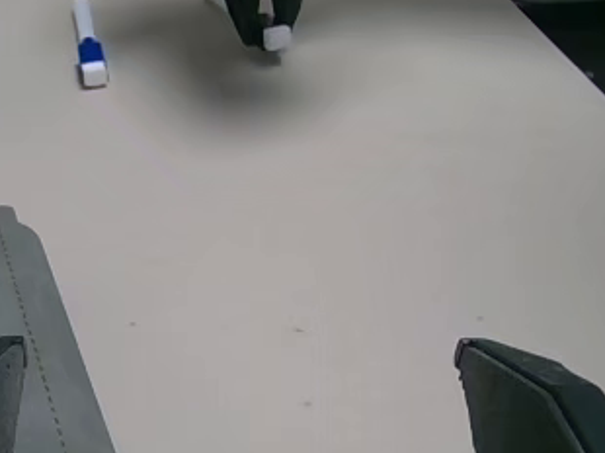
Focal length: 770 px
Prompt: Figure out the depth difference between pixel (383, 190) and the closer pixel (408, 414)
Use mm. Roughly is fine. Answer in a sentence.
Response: Depth difference is 86 millimeters.

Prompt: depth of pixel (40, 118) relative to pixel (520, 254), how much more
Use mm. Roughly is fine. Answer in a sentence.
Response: Pixel (40, 118) is 84 millimeters farther back.

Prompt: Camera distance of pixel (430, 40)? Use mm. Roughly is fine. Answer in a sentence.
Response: Its depth is about 392 millimeters.

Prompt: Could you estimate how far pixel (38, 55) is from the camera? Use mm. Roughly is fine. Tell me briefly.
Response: Somewhere near 391 millimeters.

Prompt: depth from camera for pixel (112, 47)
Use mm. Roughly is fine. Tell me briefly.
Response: Somewhere near 396 millimeters.

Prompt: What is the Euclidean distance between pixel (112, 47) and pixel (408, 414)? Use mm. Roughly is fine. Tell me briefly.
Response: 274 millimeters or so.

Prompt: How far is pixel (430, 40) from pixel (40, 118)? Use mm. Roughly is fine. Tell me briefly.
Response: Best guess: 189 millimeters.

